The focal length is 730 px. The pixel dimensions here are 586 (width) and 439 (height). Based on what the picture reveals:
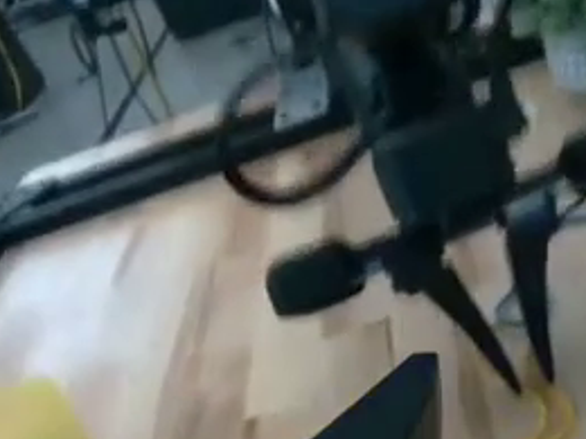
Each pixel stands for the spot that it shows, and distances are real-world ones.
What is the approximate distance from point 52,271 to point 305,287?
0.394 meters

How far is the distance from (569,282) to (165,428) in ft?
0.787

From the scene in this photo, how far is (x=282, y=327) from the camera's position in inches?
18.09

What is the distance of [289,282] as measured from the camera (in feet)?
1.075

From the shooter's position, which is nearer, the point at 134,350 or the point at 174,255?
the point at 134,350

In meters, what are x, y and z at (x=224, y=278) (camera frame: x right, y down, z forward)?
(-0.045, 0.042, 0.538)

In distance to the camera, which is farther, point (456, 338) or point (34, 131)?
point (34, 131)

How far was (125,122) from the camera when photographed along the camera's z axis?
148.81 inches

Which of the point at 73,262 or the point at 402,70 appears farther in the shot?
the point at 73,262

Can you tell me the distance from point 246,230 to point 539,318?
0.302 m

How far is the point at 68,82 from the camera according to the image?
451.3 cm

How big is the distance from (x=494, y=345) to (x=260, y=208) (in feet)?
1.015

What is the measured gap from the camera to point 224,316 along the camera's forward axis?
49.9 cm

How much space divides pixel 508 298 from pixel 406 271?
0.098 meters

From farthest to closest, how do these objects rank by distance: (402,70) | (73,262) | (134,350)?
1. (73,262)
2. (134,350)
3. (402,70)

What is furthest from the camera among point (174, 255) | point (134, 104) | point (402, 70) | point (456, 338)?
point (134, 104)

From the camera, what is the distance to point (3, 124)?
14.248 feet

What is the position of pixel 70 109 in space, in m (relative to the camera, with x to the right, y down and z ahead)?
(-1.119, -0.570, 4.209)

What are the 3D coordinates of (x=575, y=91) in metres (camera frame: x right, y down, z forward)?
(0.214, -0.099, 0.532)

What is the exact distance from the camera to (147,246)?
63.0cm

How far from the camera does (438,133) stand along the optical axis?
271 millimetres

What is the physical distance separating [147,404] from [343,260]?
0.625 ft

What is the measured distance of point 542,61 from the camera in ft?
2.014
